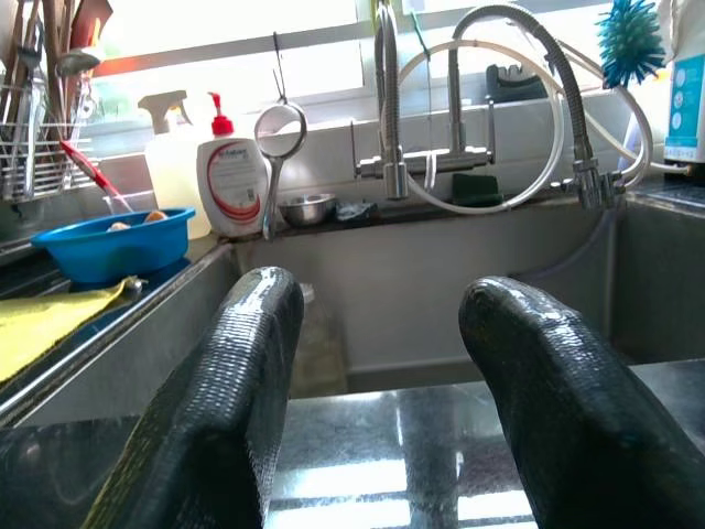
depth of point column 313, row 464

It's roughly 16.8 centimeters from the lens.

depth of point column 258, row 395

It's roughly 6.2 centimeters from the lens.

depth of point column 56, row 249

It's roughly 43.3 centimeters from the lens.

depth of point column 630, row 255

It's roughly 55.3 centimeters from the lens.

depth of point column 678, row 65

It's roughly 53.8 centimeters from the lens.

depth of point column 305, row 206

It's roughly 58.4 centimeters from the lens.

